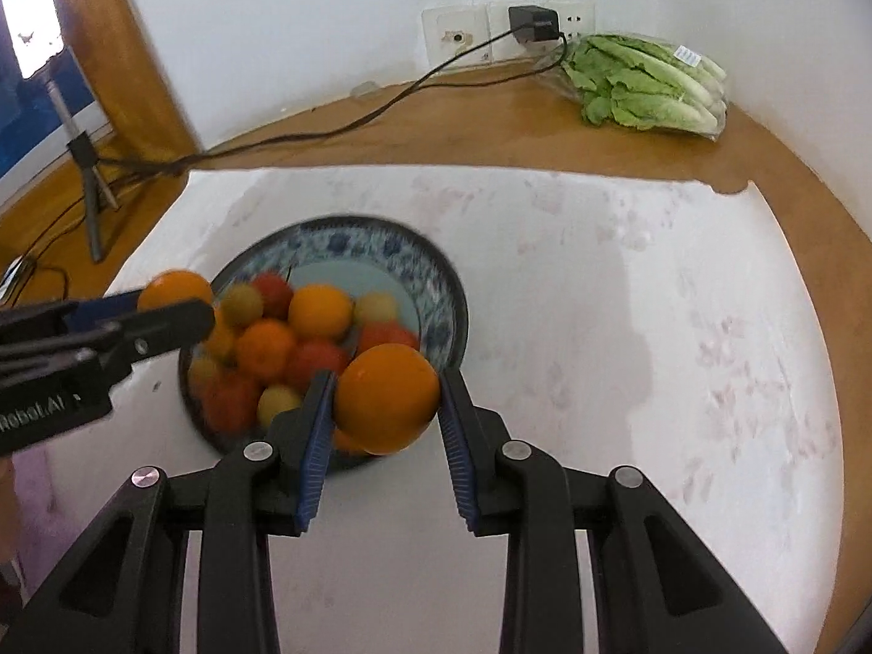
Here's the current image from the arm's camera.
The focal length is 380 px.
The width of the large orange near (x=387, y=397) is three centimetres.
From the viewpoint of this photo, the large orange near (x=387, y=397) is ten centimetres away.
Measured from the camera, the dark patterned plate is twenty-five centimetres away.
